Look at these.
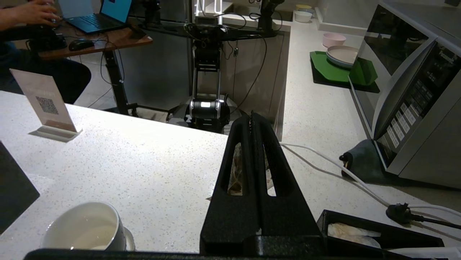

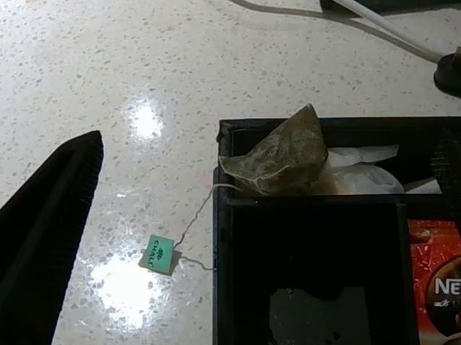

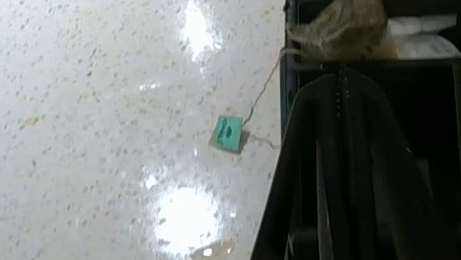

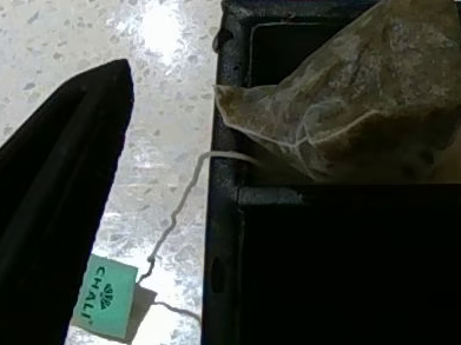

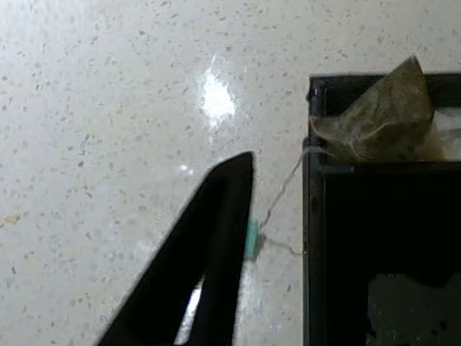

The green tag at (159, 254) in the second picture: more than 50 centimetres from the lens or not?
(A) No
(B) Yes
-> A
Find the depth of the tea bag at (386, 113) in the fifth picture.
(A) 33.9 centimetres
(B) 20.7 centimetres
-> B
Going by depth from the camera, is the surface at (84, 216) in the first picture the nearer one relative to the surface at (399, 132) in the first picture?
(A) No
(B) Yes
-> B
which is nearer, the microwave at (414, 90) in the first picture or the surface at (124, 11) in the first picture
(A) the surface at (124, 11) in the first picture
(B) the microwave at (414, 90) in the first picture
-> B
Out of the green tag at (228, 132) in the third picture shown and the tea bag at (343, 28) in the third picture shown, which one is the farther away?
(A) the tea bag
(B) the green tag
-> B
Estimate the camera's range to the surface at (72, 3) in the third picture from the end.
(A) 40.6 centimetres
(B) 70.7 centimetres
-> A
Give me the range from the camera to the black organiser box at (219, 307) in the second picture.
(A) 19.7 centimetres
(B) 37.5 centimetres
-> A
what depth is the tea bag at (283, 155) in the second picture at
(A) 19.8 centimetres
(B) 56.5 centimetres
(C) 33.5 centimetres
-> A
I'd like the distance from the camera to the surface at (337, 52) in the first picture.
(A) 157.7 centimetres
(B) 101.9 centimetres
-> B
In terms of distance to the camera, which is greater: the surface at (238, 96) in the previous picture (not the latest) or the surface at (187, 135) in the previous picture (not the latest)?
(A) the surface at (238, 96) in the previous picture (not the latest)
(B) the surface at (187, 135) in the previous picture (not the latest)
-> B
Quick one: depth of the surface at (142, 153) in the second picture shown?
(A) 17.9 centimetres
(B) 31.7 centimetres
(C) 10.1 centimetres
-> B
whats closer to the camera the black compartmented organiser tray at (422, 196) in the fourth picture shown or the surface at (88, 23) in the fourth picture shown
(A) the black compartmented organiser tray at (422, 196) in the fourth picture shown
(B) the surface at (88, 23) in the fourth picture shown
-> A
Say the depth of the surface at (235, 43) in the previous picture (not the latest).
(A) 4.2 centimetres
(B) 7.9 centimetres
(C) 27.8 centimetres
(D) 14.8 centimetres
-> D
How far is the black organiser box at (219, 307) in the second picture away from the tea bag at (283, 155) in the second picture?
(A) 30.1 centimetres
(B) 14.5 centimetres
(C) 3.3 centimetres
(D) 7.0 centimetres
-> D
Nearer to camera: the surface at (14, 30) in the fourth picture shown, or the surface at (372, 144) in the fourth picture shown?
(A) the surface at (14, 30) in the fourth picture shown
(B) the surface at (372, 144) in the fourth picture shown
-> B
